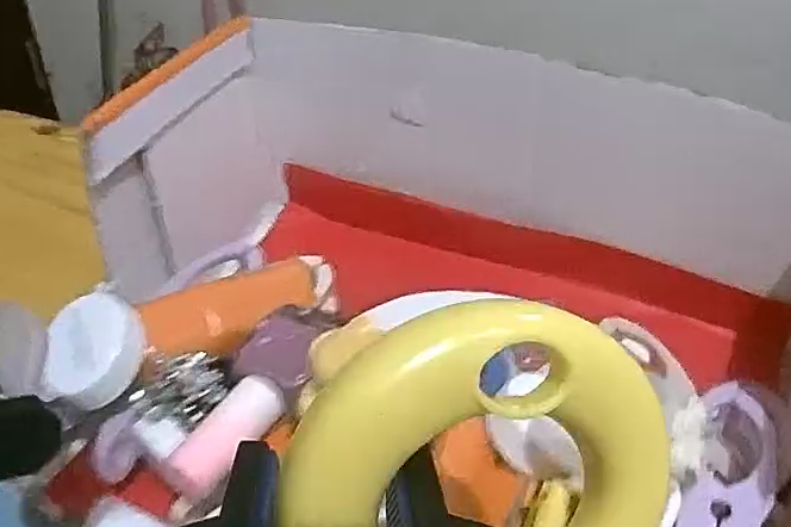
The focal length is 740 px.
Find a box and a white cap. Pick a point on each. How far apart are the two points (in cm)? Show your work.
Box: pixel (765, 223), depth ≈ 25.6 cm
White cap: pixel (97, 336), depth ≈ 23.5 cm
Gap across the image ≈ 25.5 cm
Depth gap = 25.6 - 23.5 = 2.1 cm
Total distance = √(gap across the image² + depth gap²) = √(25.5² + 2.1²) = 25.6 cm
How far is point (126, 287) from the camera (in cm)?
30.3
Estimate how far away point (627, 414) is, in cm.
11.0
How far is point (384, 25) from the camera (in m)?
1.26
